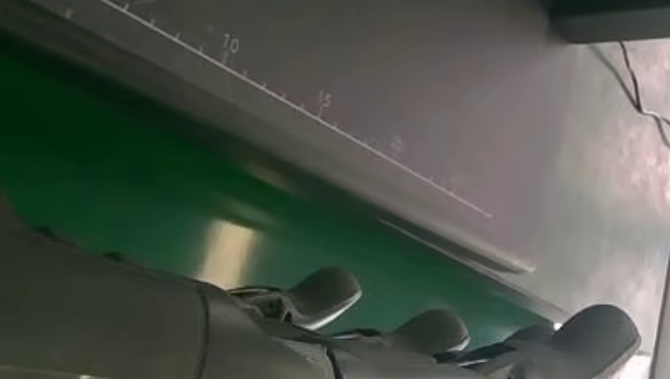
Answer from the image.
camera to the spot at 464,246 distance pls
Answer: The camera is 35.0 cm from the spot at 464,246.
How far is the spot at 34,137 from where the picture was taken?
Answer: About 23.3 cm from the camera.
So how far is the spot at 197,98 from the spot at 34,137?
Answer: I get 4.8 cm.
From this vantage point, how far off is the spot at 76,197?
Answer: Maybe 24.5 cm.
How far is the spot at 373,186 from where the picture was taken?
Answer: Maybe 29.7 cm.
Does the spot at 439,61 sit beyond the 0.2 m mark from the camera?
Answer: Yes
